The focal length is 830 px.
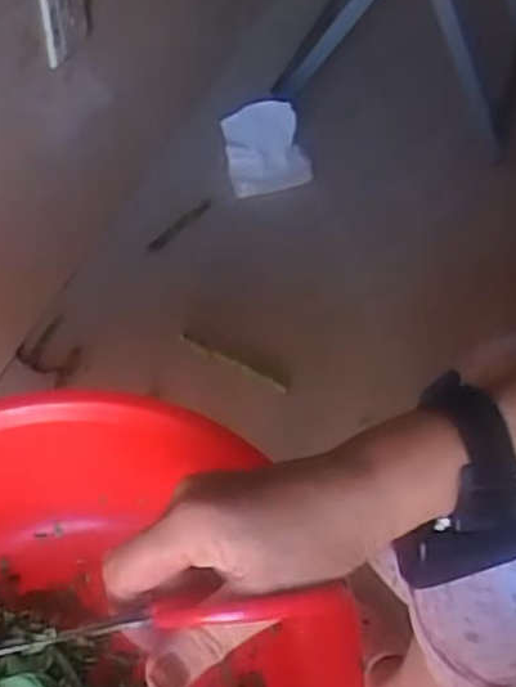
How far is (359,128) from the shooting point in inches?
76.01

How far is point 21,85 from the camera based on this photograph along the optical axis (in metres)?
1.05

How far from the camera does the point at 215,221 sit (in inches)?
63.32

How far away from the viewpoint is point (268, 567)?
13.42 inches

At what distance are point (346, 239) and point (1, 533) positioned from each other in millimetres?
1312

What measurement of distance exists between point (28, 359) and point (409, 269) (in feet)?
3.30

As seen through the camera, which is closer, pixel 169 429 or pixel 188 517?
pixel 188 517

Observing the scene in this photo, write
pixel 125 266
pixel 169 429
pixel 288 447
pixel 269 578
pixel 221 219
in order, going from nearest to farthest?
pixel 269 578 < pixel 169 429 < pixel 288 447 < pixel 125 266 < pixel 221 219

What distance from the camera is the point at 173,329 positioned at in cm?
162.2

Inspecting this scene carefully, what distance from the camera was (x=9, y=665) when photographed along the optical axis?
1.759 feet

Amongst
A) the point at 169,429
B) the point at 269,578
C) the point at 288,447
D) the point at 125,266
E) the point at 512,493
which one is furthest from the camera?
the point at 125,266

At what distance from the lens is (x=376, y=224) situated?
182.1cm

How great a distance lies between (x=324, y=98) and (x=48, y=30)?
0.77 m

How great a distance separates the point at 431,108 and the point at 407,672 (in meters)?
1.66

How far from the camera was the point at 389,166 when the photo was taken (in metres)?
2.16

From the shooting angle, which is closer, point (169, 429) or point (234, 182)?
point (169, 429)

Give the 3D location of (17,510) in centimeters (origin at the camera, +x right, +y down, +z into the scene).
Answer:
(-17.8, 12.3, 59.9)

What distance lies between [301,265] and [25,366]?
80.0 cm

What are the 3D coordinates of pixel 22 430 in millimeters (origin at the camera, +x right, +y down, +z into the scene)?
(-166, 61, 570)

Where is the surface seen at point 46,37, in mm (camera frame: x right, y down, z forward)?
(-280, -405, 1085)

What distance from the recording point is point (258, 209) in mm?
1645

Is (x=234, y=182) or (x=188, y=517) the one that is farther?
(x=234, y=182)

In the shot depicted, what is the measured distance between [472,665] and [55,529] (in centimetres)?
32.0
